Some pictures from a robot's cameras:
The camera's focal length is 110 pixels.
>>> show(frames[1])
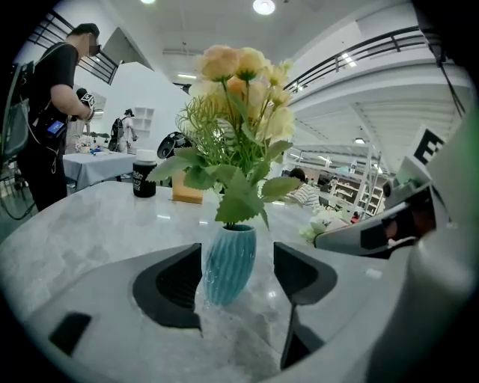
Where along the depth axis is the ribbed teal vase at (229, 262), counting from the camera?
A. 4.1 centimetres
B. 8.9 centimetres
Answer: B
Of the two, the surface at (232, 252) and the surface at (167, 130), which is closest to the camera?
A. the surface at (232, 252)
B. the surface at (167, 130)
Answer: A
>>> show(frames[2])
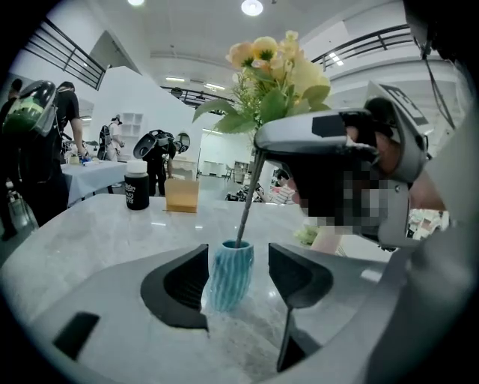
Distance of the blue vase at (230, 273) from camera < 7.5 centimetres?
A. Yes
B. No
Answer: B
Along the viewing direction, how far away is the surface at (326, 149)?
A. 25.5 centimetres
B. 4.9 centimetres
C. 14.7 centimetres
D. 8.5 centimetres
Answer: D
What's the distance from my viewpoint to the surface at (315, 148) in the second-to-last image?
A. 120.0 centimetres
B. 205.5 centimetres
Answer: B
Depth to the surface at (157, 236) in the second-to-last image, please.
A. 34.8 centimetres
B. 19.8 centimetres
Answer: B
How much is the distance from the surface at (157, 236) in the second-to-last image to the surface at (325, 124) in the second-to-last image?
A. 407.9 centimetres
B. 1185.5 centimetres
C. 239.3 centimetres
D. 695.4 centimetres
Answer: A
